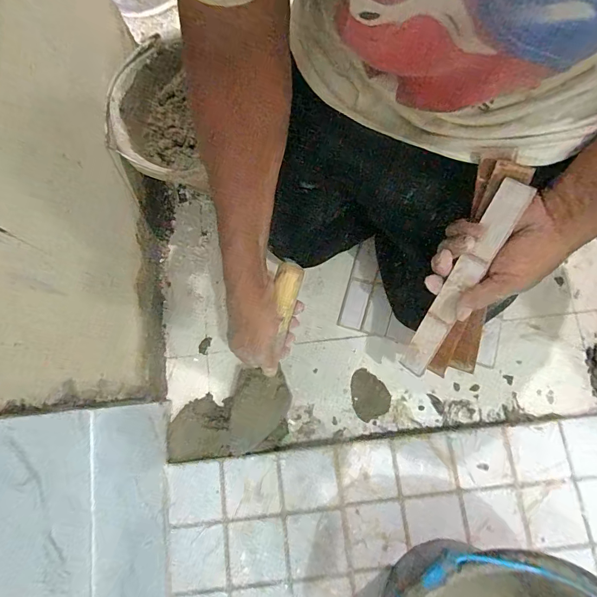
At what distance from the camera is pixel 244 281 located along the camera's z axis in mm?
424

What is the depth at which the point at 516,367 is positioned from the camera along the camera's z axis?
59.7 cm

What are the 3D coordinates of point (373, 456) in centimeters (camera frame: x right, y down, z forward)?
(10.9, 22.9, 55.5)

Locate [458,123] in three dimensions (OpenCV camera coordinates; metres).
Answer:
(0.171, -0.187, 0.410)

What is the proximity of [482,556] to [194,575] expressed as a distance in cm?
38.2

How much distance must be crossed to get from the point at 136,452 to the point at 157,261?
31.8cm

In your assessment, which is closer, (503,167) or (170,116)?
(503,167)

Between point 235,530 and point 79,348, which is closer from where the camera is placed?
point 79,348

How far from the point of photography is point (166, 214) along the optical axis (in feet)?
2.260

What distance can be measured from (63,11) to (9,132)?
24.8 centimetres

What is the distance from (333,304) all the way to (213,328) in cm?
20.5

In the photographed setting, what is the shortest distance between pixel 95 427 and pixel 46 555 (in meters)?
0.116

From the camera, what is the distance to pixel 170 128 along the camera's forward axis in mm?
597

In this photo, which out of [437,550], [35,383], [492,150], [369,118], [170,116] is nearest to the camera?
[35,383]

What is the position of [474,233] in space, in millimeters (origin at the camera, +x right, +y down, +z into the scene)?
(175, -65, 382)

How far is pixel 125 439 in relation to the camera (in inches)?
18.37

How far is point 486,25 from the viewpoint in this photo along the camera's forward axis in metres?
0.236

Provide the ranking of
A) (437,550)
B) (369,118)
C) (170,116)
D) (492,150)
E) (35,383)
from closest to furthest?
(35,383) → (492,150) → (369,118) → (437,550) → (170,116)

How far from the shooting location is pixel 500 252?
1.273ft

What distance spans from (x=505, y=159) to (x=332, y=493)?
47.2 centimetres

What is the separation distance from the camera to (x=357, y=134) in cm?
46.3

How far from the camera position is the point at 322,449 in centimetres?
56.0
